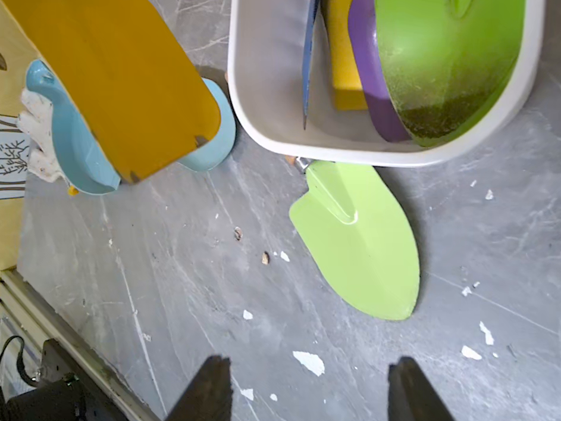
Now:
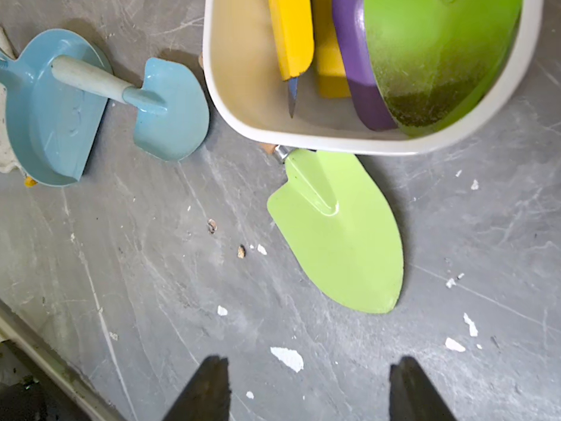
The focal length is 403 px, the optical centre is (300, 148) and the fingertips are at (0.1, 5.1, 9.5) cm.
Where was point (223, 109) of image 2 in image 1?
[246, 122]
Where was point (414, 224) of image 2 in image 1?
[431, 233]
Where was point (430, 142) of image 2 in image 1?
[442, 152]
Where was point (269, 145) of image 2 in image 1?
[290, 157]
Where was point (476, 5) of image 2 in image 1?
[484, 21]
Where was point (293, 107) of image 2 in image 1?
[306, 120]
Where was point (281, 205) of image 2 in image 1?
[302, 214]
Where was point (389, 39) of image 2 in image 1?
[402, 55]
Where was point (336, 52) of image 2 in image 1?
[352, 67]
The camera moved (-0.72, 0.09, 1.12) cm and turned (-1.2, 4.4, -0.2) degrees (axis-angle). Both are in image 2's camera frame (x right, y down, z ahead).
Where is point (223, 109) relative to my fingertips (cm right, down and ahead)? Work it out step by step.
Same point in image 1: (246, 122)
Lens distortion: small
Corrected for the turn = (246, 122) rotated by (1.2, -4.4, 0.2) degrees = (214, 113)
Disparity in x = 214 − 223 = -9 px, too small to triangulate
Estimated depth ≈ 21.5 cm
Right of the camera ≈ -4.1 cm
Down from the camera ≈ -1.9 cm
From the fingertips = (right, down, depth) − fingertips = (-4.1, -1.9, 21.5) − (0.1, 5.1, 9.5) = (-4.2, -7.0, 12.0) cm
Would the fingertips close on that exact spot? no
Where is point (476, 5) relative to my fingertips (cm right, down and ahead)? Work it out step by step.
Same point in image 1: (484, 21)
Lens distortion: small
Corrected for the turn = (484, 21) rotated by (1.2, -4.4, 0.2) degrees = (449, 16)
Disparity in x = 449 − 476 = -27 px
Pixels from centre = 449 − 300 = 149 px
Depth = (focal length × move right − pixels from centre × move ahead) / disparity = (403 × (-0.72) − 149 × 1.12) / (-27) = (-290.16 − 166.88) / (-27) = -457.04 / (-27) = 16.9 cm
Right of the camera ≈ 7.3 cm
Down from the camera ≈ -5.6 cm
From the fingertips = (right, down, depth) − fingertips = (7.3, -5.6, 16.9) − (0.1, 5.1, 9.5) = (7.2, -10.7, 7.4) cm
Would the fingertips close on that exact spot? no
